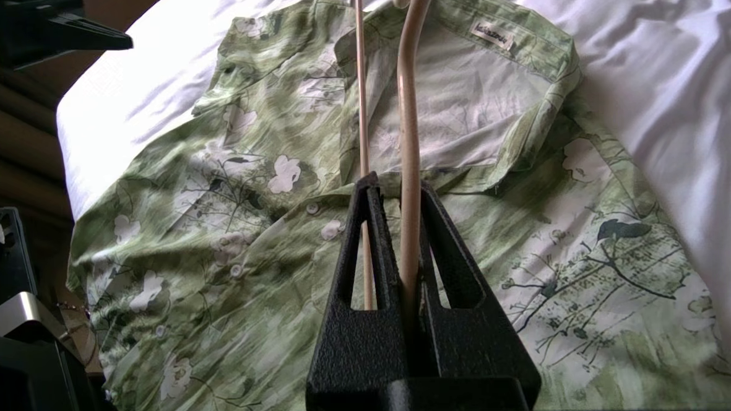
- Is the spot at <298, 401> more remote from the camera than the spot at <150, 150>? Write 1 for yes and 0 for no.
= 0
- Estimate how far from the lens the spot at <619, 273> is. Report lengths in mm. No need to be exact.
= 270
- Which is farther away in this picture, the spot at <550, 353> or the spot at <172, 197>?
= spot at <172, 197>
- Is it the spot at <75, 71> or the spot at <196, 252> that's closer to the camera?
= spot at <196, 252>
- Give an estimate of the distance between the spot at <619, 273> and the spot at <550, 353>. Report lengths in mm. No need to be exact.
= 72
- Distance, the spot at <75, 71> to the spot at <196, 252> in mm? No need to be exact.
= 1321
